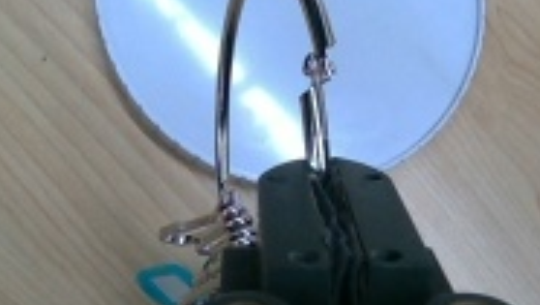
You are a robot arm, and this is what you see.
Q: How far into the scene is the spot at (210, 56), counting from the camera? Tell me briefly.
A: From where the picture was taken, the spot at (210, 56) is about 258 millimeters away.
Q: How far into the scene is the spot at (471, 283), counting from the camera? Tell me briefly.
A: From where the picture was taken, the spot at (471, 283) is about 280 millimeters away.
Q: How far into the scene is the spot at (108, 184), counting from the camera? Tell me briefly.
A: From where the picture was taken, the spot at (108, 184) is about 256 millimeters away.
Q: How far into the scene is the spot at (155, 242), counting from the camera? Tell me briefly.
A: From where the picture was taken, the spot at (155, 242) is about 257 millimeters away.
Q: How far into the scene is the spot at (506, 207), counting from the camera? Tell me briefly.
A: From where the picture was taken, the spot at (506, 207) is about 288 millimeters away.
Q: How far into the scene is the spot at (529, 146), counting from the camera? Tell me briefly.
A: From where the picture was taken, the spot at (529, 146) is about 294 millimeters away.
